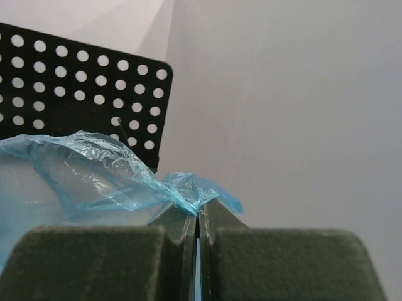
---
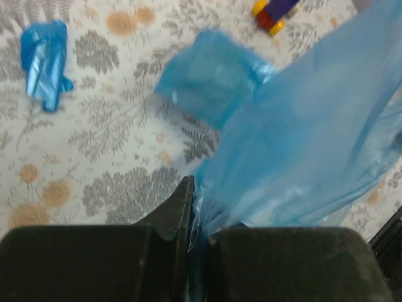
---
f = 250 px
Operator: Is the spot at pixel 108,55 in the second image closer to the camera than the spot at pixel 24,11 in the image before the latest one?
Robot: yes
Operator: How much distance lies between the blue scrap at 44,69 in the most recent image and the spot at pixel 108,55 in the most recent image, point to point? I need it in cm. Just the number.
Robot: 8.7
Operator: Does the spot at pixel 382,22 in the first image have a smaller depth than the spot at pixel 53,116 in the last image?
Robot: no
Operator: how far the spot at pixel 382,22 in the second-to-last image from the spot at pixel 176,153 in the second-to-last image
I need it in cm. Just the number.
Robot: 72.1
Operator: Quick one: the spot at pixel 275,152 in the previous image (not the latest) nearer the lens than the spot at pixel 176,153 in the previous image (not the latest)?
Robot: yes
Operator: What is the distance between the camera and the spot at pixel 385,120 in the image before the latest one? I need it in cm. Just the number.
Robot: 50.4
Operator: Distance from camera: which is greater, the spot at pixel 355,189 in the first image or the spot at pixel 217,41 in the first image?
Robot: spot at pixel 217,41 in the first image
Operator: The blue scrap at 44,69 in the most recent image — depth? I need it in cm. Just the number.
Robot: 29.3
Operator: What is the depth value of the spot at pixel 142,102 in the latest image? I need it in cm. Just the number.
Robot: 34.9
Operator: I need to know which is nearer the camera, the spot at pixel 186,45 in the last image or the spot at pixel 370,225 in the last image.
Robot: spot at pixel 186,45 in the last image
